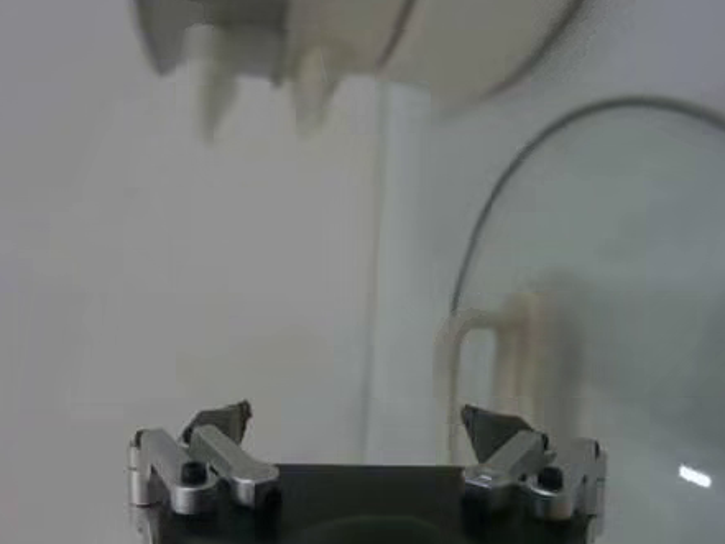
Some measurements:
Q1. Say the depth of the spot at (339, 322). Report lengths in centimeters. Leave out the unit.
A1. 64.1

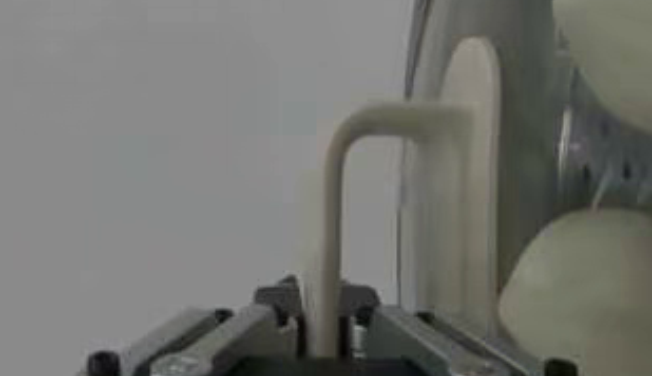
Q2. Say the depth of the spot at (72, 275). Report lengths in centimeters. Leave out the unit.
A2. 47.3

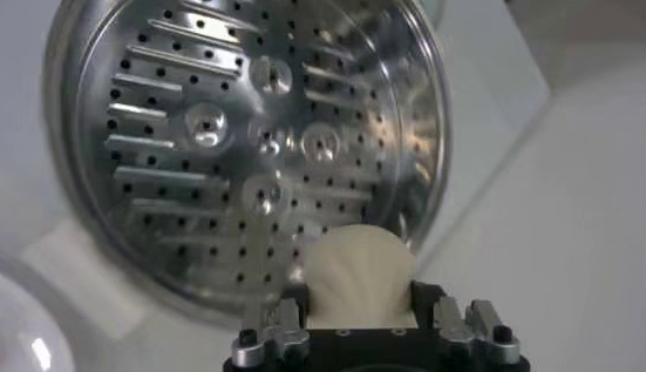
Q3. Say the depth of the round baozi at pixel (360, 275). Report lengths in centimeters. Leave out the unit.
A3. 21.6

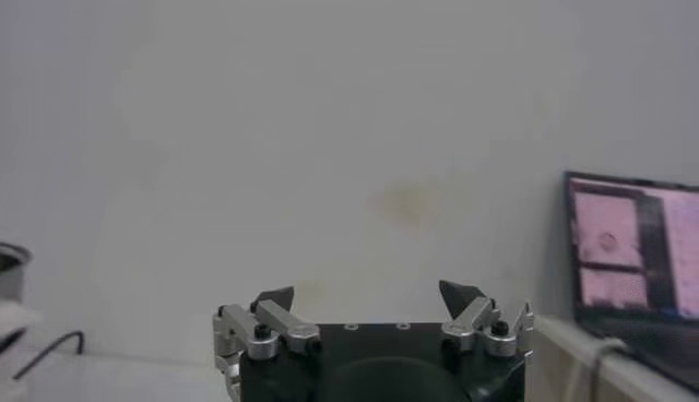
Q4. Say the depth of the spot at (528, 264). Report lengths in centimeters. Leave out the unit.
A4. 64.2

